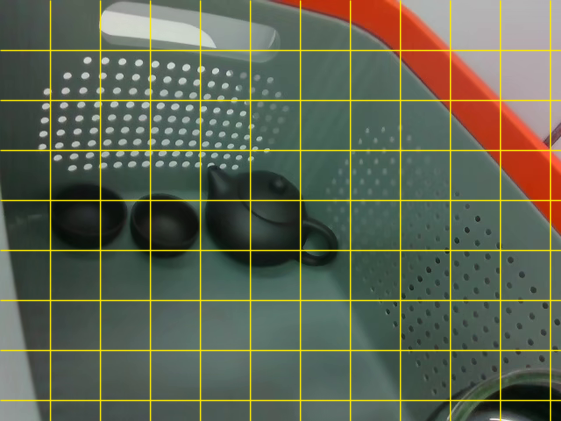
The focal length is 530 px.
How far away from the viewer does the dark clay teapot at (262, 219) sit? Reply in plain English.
Along the camera's viewing axis, the dark clay teapot at (262, 219) is 0.375m out.

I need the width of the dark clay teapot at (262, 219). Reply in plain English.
The dark clay teapot at (262, 219) is approximately 0.081m in width.

